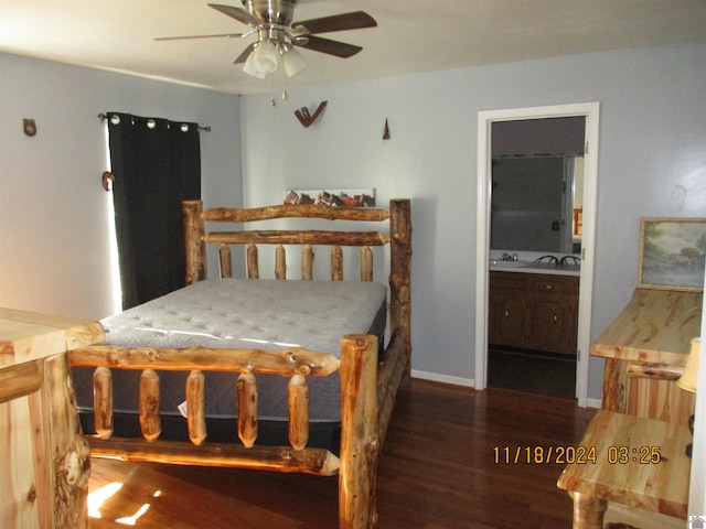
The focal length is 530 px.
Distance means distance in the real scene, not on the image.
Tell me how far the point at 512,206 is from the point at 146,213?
11.0 ft

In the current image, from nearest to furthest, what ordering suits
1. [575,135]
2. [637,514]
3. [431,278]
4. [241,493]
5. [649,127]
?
1. [637,514]
2. [241,493]
3. [649,127]
4. [431,278]
5. [575,135]

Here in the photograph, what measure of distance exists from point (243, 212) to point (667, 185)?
285cm

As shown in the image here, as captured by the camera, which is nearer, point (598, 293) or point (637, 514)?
point (637, 514)

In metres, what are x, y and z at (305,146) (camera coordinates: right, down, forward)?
(-0.40, -1.00, 4.49)

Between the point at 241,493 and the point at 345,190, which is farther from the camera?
the point at 345,190

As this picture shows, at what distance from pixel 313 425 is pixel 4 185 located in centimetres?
241

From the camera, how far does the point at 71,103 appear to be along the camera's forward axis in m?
3.49

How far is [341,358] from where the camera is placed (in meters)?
1.99

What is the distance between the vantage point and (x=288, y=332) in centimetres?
244

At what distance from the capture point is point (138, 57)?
3.39 meters

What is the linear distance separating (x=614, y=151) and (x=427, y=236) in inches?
54.4

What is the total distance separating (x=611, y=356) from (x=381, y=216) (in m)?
2.10

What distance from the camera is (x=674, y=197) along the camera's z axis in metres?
3.27

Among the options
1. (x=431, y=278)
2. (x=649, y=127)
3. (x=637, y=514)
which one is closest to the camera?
(x=637, y=514)

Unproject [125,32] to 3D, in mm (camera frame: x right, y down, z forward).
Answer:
(-1212, -1236, 2840)

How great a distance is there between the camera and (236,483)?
2.76 m

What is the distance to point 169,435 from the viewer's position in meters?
2.29

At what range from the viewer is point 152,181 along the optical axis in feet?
13.1

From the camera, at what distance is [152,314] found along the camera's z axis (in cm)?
279

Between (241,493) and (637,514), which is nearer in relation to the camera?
(637,514)

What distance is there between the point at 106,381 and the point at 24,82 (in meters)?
2.19

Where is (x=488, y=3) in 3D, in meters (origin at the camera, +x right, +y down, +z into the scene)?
(0.62, -1.19, 2.44)
